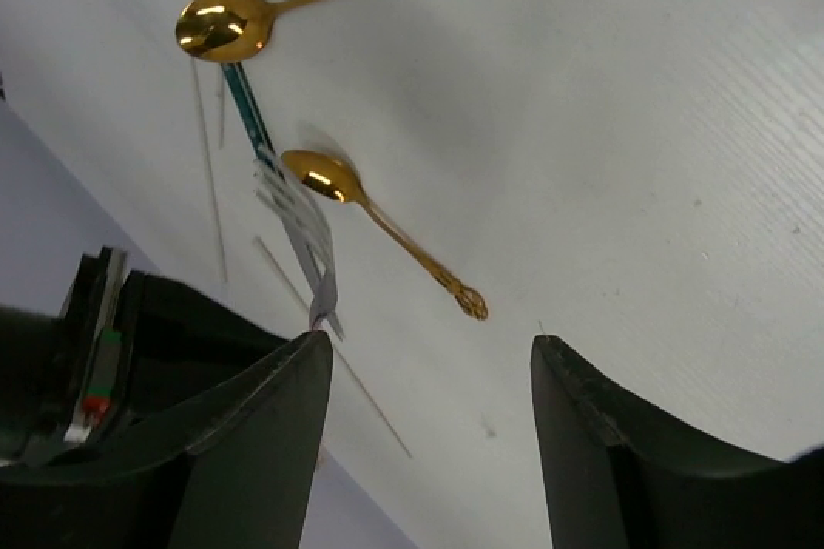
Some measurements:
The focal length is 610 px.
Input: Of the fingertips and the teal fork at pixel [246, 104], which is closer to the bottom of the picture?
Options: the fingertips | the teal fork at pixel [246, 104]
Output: the fingertips
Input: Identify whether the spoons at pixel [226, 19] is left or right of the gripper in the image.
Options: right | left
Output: left
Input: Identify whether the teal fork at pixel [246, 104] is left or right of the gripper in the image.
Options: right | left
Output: left
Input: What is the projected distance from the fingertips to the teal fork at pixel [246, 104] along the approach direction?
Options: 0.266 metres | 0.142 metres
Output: 0.266 metres
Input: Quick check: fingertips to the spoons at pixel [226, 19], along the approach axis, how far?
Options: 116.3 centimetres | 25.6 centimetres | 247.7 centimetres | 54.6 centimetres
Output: 25.6 centimetres
